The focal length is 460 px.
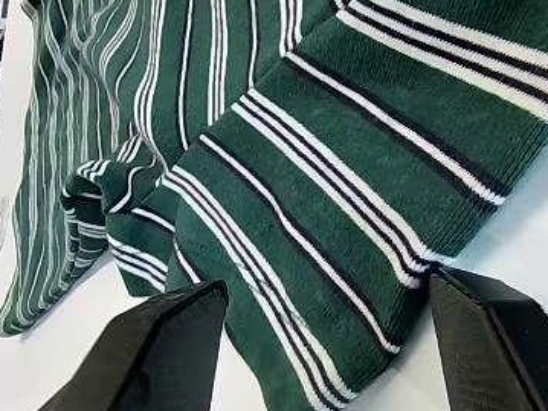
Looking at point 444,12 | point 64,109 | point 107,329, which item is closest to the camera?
point 107,329

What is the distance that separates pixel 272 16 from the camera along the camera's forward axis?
0.565 feet

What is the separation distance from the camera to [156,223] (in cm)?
20.0

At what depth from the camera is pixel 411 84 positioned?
0.11m

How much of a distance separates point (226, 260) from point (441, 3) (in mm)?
92

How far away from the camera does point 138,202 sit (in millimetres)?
216

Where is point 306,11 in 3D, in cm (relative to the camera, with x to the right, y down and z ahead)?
(1.1, -6.1, 15.6)

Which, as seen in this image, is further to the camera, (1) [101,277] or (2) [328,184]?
(1) [101,277]

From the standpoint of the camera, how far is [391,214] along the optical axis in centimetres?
10.9

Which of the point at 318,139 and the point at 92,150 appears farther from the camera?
the point at 92,150

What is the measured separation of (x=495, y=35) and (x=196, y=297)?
0.265ft

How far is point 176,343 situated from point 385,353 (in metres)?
0.05

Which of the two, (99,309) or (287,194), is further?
(99,309)

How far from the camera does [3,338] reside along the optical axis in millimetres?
422

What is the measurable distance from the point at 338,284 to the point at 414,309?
2.1 centimetres

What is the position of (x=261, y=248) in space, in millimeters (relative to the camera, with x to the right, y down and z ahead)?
(-4, 13, 139)

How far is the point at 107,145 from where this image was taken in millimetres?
286

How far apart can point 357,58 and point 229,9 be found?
0.09 m

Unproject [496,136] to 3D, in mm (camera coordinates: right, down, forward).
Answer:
(47, -14, 97)

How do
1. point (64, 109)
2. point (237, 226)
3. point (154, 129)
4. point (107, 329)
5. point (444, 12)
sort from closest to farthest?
1. point (107, 329)
2. point (444, 12)
3. point (237, 226)
4. point (154, 129)
5. point (64, 109)

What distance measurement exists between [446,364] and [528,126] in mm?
51

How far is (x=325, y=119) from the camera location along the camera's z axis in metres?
0.13

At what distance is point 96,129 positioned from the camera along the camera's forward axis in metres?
0.32
